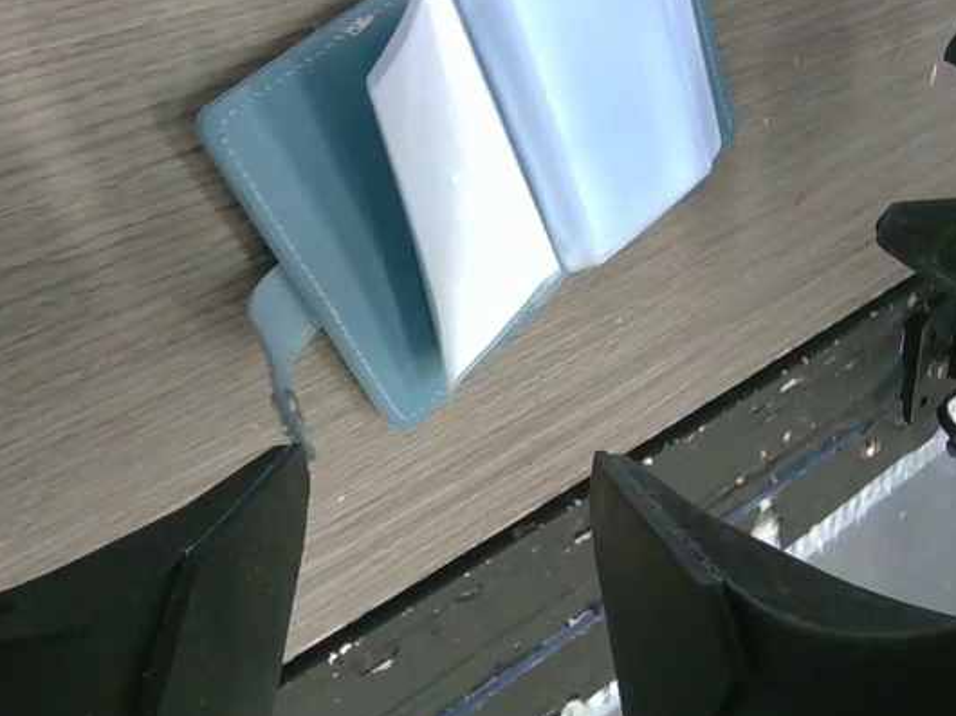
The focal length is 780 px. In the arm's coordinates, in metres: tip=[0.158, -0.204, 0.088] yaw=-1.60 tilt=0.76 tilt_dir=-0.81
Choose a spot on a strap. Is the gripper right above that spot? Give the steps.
Strap: at (282, 320)
Spot straight below the gripper: (301, 360)
Gap right in the picture: about -0.005 m
Gap up in the picture: about 0.012 m
Picture right, in the arm's axes = (cos(yaw), sin(yaw)) = (cos(-1.60), sin(-1.60)) = (-0.029, -1.000)
Picture up, in the arm's axes = (-sin(yaw), cos(yaw)) = (1.000, -0.029)
Move = gap right * picture right + gap up * picture up = -0.005 * (-0.029, -1.000) + 0.012 * (1.000, -0.029) = (0.012, 0.005) m
New position = tip + move = (0.158, -0.204) + (0.012, 0.005) = (0.170, -0.199) m
Distance to move = sqrt(0.012^2 + 0.005^2) = 0.013 m
Lined up (within 0.02 m)? 0.013 < 0.02, so yes
